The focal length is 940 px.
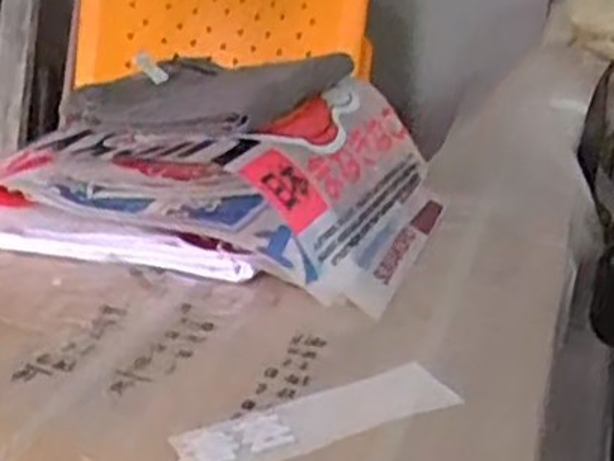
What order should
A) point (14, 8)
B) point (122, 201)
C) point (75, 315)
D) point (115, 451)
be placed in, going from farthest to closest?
point (14, 8)
point (122, 201)
point (75, 315)
point (115, 451)

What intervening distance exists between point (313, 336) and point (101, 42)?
104.1 centimetres

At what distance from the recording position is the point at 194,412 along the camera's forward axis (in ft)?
1.872

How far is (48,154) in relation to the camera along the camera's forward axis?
0.773 m

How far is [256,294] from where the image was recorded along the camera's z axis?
723 millimetres

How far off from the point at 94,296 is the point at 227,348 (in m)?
0.135

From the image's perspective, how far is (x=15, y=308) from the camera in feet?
2.281

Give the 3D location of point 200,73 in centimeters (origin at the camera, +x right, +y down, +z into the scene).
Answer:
(-10.0, -14.8, 88.0)

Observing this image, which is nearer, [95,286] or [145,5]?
[95,286]

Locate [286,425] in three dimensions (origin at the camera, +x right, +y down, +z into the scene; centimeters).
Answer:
(-1.2, 11.7, 56.3)

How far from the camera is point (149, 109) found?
2.614ft

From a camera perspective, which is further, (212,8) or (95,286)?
(212,8)

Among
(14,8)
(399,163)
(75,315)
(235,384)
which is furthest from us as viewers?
(14,8)

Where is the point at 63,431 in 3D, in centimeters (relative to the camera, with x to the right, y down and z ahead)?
(-14.4, 11.9, 55.6)

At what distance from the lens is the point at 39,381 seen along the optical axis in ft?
1.984

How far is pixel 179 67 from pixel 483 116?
0.452 metres

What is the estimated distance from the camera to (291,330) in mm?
663

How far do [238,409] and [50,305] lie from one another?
0.663ft

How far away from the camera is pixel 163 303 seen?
70.4 centimetres

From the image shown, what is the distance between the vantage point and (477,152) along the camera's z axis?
1.159 m

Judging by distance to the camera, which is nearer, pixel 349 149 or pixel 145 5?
pixel 349 149

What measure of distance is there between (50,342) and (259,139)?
0.220 meters

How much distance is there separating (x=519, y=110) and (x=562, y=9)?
10.74 inches
